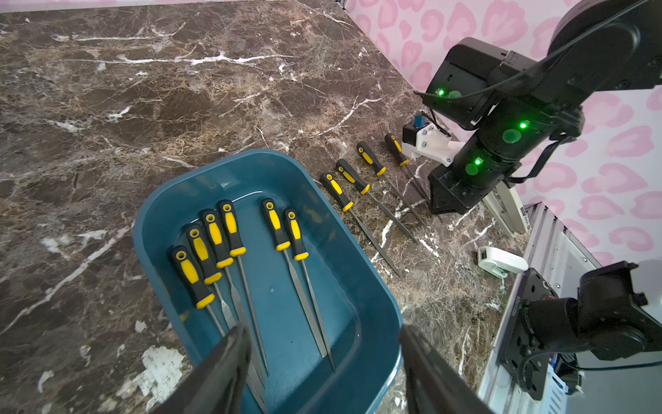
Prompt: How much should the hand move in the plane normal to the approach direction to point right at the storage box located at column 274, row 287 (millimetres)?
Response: 55 to the left, 103 down

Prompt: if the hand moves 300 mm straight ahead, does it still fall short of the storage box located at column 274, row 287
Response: No

